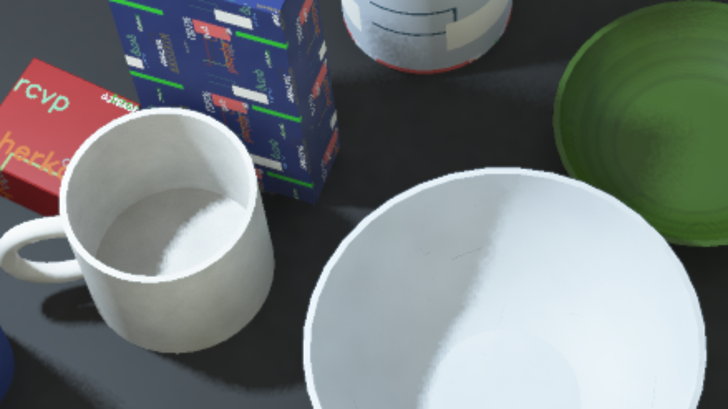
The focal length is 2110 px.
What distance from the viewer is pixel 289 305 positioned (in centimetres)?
101.8

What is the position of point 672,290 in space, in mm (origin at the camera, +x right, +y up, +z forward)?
(139, -39, 952)

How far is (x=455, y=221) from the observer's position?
990mm

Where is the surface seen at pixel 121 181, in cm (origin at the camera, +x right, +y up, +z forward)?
(-11.8, 1.1, 102.4)

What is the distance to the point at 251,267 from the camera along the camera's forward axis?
0.981 meters

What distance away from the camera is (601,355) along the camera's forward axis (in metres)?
0.987

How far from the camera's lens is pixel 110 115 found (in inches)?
40.76

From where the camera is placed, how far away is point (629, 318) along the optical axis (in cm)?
97.9

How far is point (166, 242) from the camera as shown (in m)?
1.035

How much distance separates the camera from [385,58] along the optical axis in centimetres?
106.6

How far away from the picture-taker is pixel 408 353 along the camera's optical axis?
3.261 ft
